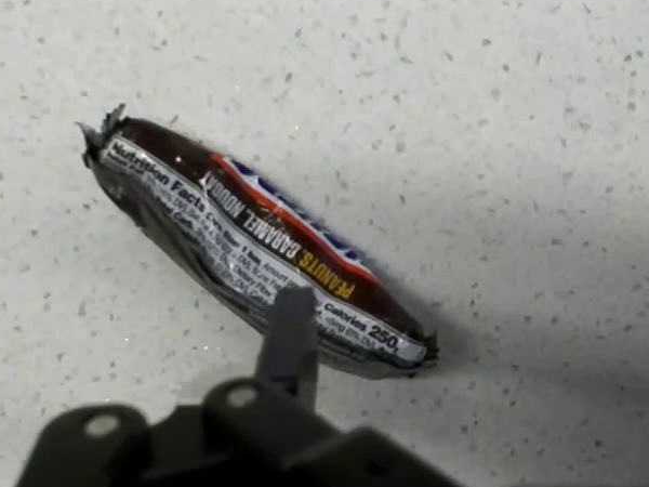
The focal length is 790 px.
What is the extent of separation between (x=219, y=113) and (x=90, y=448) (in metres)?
0.166

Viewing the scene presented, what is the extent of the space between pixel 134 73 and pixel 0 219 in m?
0.071

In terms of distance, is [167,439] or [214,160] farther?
[214,160]

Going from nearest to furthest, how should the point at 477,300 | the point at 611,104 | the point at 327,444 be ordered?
1. the point at 327,444
2. the point at 611,104
3. the point at 477,300

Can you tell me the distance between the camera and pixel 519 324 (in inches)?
10.17

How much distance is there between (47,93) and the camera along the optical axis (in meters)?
0.263

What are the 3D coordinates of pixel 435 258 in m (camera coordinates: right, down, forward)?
(0.036, 0.005, 0.257)

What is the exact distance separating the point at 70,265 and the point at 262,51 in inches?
3.93

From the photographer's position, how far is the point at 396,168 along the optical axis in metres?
0.251

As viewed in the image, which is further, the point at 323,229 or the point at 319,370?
the point at 319,370

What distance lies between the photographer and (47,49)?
10.19 inches

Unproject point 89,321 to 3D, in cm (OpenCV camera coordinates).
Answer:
(-8.1, 2.7, 28.2)

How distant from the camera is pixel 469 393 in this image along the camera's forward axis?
0.268 metres

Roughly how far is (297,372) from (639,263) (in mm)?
161

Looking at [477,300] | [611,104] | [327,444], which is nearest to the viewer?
[327,444]

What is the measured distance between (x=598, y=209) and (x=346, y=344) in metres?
0.090

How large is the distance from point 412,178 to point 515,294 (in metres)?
0.051

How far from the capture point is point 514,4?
0.762ft

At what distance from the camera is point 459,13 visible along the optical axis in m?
0.236

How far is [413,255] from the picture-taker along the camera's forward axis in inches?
10.15

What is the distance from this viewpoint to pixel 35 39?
25.8 centimetres

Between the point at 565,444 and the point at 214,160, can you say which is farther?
the point at 565,444

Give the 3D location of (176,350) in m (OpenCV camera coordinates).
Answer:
(-0.051, 0.037, 0.280)
